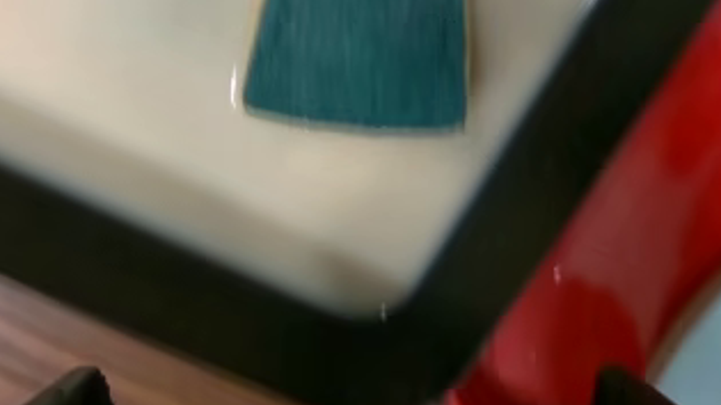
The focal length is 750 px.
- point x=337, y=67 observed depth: 6.4 inches.
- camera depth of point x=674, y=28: 6.3 inches.
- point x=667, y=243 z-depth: 8.6 inches.
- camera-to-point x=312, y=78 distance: 6.5 inches.
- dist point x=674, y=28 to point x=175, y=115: 4.9 inches.
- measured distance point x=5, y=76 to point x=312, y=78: 3.3 inches.
